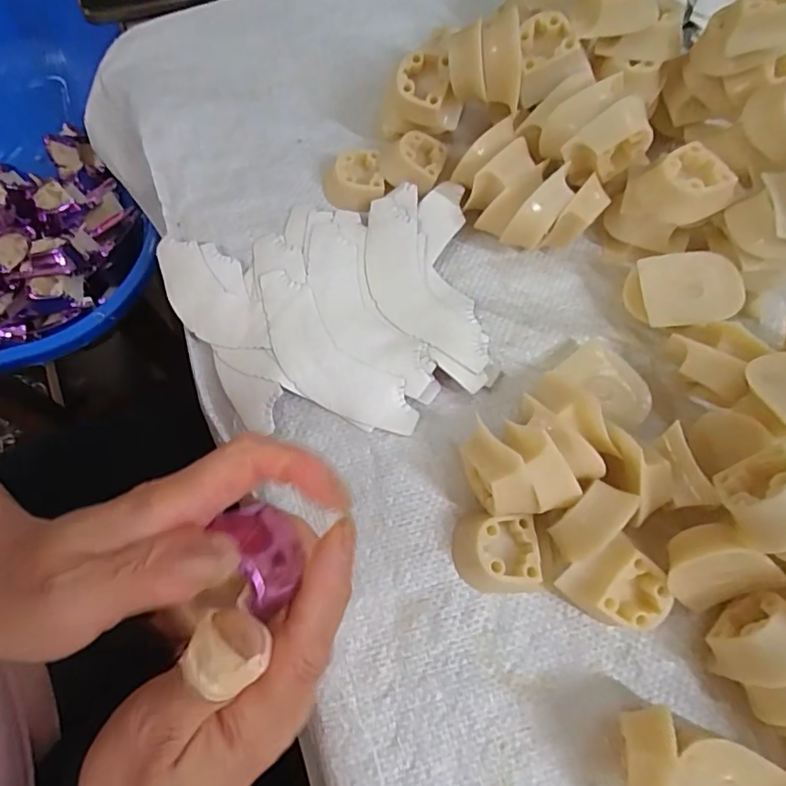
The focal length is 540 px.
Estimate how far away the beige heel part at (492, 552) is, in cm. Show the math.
Edge pixels: (451, 552), (540, 552)
Actual size ~ 4.2 cm
Apparent size = 540 - 451 = 89 px
Depth = focal length * actual size / apparent size = 540 * 4.2 / 89 = 25.5 cm
